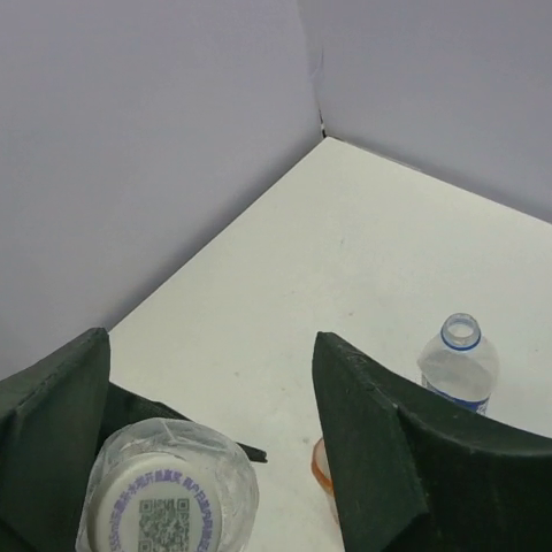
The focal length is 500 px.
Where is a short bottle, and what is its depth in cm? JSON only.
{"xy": [458, 361], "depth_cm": 42.3}
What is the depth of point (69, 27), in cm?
57.7
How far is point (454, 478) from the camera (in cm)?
6.1
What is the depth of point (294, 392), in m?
0.664
